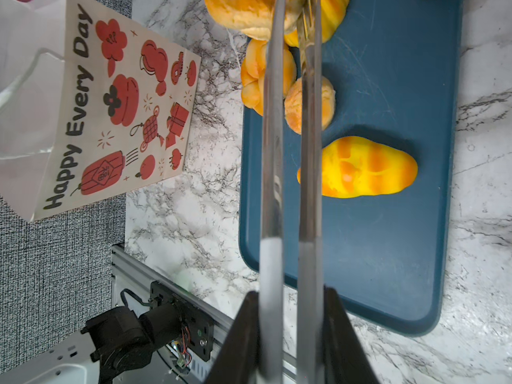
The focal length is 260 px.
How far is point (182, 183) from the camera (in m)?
0.515
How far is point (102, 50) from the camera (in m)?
0.293
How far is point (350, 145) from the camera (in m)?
0.270
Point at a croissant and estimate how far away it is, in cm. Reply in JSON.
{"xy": [367, 166], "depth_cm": 25.8}
